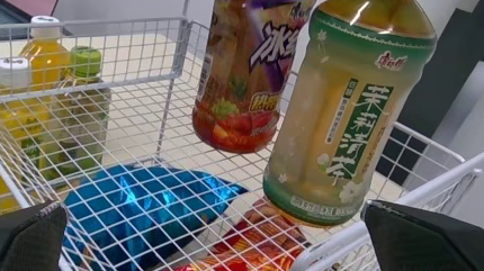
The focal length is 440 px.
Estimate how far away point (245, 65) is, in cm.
25.7
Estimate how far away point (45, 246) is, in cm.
8.8
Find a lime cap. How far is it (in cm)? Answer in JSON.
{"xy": [86, 59], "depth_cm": 38.8}
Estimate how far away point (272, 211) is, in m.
0.32
